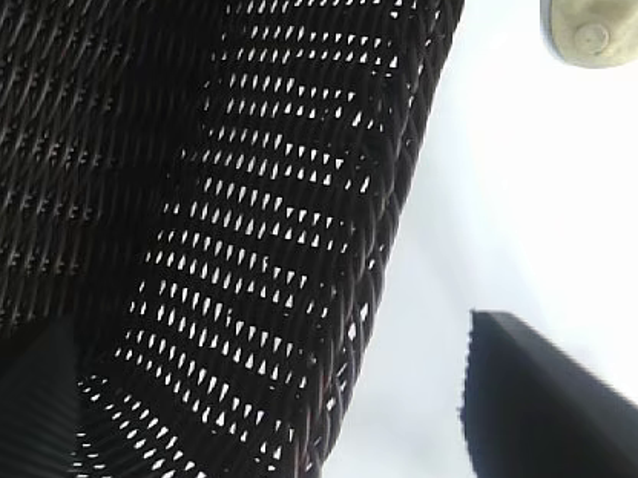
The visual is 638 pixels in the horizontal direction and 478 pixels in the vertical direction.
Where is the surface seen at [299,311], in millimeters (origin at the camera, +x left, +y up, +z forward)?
(6, -24, 262)

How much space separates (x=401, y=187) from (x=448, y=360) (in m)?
0.219

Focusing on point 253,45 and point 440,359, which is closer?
point 253,45

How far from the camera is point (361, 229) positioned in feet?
0.834

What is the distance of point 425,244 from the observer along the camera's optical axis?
1.390 feet

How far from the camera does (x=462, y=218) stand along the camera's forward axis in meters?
0.439

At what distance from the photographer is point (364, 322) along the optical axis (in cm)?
25.4

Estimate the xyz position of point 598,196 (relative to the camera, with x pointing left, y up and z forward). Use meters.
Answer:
(-0.178, 0.027, 0.515)

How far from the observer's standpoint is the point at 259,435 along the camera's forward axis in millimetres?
259

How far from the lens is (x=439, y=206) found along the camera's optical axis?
1.396ft

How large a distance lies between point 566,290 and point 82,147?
0.334 metres

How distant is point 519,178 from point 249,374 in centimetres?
25.1

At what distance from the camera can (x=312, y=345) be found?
0.842 feet

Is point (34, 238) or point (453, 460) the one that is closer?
point (34, 238)

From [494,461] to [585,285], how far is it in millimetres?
436

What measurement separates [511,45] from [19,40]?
0.897ft

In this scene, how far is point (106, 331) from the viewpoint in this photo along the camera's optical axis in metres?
0.311

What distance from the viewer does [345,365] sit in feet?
0.830

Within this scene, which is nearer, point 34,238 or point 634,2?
point 34,238

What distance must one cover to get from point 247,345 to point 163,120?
0.322 feet

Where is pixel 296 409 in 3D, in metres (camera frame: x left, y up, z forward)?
(0.007, -0.054, 0.254)
